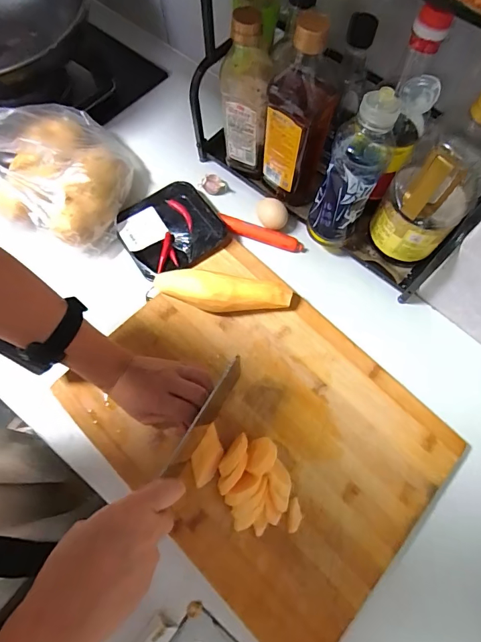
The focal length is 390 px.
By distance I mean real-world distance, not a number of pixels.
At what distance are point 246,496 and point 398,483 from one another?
0.587 feet

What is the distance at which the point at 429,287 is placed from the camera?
52.5 centimetres

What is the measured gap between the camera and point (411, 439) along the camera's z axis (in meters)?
0.48

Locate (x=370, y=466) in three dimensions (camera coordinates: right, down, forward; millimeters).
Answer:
(154, 167, 473)

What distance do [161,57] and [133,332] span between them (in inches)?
22.33

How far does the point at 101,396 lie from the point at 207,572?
228 millimetres

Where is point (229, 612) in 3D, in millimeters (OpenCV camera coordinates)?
(-9, 303, 454)

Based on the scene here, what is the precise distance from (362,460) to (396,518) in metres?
0.07

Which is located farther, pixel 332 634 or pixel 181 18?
pixel 181 18

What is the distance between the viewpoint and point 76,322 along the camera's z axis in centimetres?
43.8

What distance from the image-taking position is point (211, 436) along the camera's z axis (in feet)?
1.53

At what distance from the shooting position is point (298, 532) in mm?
458

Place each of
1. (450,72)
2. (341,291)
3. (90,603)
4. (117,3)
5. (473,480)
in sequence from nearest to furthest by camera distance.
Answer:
(90,603)
(450,72)
(473,480)
(341,291)
(117,3)

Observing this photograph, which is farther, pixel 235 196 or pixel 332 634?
pixel 235 196

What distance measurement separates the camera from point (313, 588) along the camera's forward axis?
0.44 metres

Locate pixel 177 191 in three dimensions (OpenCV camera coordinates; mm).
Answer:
(-95, -202, 597)

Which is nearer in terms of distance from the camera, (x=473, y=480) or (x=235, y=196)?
(x=473, y=480)

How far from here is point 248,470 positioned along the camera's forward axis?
0.45 metres

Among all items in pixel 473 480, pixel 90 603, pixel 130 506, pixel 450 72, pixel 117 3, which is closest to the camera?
pixel 90 603

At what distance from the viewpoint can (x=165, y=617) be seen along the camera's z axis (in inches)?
17.77

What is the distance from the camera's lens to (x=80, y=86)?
701 millimetres

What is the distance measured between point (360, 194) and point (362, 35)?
0.603 ft

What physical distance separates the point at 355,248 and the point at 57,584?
1.600 ft
